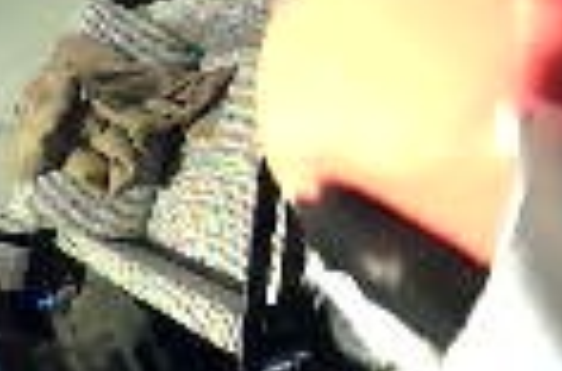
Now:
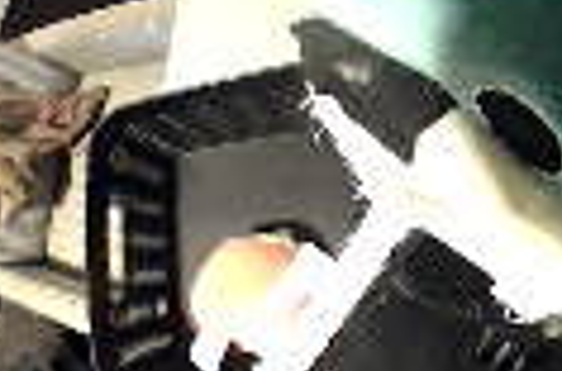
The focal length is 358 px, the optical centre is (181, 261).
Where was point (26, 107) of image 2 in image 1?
[145, 78]
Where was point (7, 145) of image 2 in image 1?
[122, 115]
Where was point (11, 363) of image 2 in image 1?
[90, 340]
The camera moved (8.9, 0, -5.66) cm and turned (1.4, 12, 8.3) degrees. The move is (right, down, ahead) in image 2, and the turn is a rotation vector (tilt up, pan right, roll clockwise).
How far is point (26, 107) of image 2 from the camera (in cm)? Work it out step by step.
Same point in image 1: (145, 78)
Lens distortion: too large to triangulate
Estimated depth ≈ 89.4 cm
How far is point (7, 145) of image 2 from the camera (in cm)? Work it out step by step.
Same point in image 1: (122, 115)
Lens distortion: too large to triangulate
Estimated depth ≈ 83.8 cm
